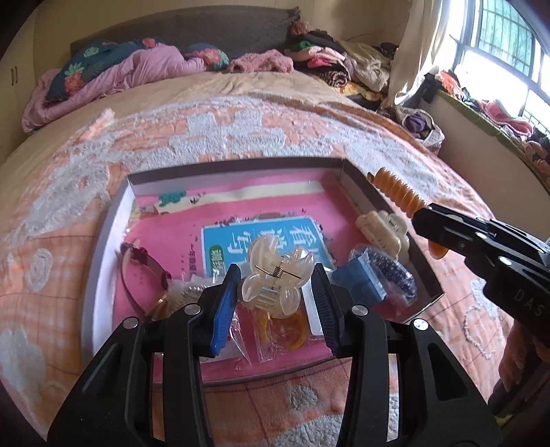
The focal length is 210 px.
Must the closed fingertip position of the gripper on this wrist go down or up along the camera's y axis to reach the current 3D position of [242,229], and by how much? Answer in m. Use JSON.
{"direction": "up", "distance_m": 0.024}

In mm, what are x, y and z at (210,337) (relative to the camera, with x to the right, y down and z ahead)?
(-23, 43, 65)

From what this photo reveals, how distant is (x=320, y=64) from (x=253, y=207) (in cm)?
146.9

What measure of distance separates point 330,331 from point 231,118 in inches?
19.02

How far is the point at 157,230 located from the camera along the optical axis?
20.5cm

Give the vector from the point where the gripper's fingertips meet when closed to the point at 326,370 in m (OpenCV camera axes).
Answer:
(0.041, 0.084, 0.000)

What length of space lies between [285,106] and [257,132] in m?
0.23

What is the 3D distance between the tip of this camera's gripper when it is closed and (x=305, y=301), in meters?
0.04

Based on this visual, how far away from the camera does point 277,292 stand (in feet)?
0.32

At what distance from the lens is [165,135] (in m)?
0.37

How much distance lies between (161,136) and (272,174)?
268 mm

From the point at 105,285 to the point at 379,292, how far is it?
0.762ft

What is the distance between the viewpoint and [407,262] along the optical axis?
0.613 ft

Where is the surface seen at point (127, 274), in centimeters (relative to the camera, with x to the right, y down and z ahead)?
(-14.2, 5.4, 16.4)

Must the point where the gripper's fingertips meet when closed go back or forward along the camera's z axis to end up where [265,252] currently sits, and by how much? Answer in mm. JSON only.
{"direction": "back", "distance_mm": 28}

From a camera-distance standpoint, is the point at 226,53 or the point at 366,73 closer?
the point at 366,73

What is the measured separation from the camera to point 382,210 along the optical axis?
0.750 ft

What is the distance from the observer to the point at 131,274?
6.47 inches

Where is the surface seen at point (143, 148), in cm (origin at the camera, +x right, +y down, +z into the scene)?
(-24.4, -13.0, 32.4)

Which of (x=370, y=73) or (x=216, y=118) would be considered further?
(x=370, y=73)

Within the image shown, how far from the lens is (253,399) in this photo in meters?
0.11

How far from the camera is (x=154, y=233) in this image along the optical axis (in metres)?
0.20

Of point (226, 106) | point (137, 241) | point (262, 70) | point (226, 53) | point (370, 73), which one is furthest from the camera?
point (226, 53)

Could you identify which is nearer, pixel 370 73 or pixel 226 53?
pixel 370 73

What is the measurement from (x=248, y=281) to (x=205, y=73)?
1338 mm

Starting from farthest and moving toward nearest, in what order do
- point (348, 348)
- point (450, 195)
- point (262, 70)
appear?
point (262, 70), point (450, 195), point (348, 348)

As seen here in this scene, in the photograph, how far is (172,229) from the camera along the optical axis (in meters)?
0.21
